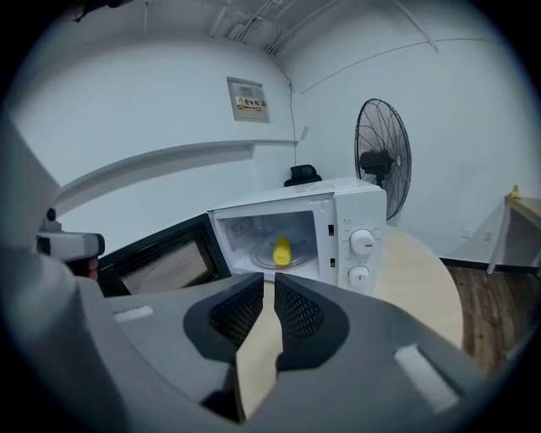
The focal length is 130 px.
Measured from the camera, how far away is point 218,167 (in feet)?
3.599

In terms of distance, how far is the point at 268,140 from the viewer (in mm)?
1255

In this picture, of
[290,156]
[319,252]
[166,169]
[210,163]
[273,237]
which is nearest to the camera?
[319,252]

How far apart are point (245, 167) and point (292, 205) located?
114.4 cm

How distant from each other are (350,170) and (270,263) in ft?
4.418

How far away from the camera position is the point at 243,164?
1239mm

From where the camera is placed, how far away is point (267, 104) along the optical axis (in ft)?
3.975

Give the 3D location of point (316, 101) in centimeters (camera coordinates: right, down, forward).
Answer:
(53.1, -132.3, 119.5)

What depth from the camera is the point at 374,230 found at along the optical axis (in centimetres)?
17.2

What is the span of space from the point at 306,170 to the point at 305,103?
88.6cm

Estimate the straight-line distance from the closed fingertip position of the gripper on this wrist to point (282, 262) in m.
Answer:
0.240

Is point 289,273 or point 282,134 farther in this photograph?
point 282,134

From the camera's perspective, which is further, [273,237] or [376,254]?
[273,237]

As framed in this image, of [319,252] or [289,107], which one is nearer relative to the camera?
[319,252]

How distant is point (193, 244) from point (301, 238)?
0.382 metres

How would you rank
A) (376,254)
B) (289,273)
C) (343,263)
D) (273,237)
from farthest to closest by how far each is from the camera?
1. (273,237)
2. (289,273)
3. (343,263)
4. (376,254)

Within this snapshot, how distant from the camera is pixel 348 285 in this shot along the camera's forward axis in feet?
0.720

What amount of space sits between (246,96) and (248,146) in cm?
56.1

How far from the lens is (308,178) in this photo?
4.783 ft

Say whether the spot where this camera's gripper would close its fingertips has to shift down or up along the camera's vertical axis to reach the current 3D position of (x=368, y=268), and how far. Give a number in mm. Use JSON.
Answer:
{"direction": "down", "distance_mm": 50}

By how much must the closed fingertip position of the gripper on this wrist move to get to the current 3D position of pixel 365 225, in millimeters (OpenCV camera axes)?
(156, -33, 70)

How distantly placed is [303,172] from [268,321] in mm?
1438

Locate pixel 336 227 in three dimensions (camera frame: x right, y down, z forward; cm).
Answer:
(11.4, 2.5, 21.0)

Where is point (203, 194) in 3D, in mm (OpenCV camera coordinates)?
(-605, -156, 1039)

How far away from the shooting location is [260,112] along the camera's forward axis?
1.178 m

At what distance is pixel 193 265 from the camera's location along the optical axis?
325mm

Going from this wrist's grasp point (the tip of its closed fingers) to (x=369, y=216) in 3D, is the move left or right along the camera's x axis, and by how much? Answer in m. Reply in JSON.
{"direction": "right", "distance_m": 0.159}
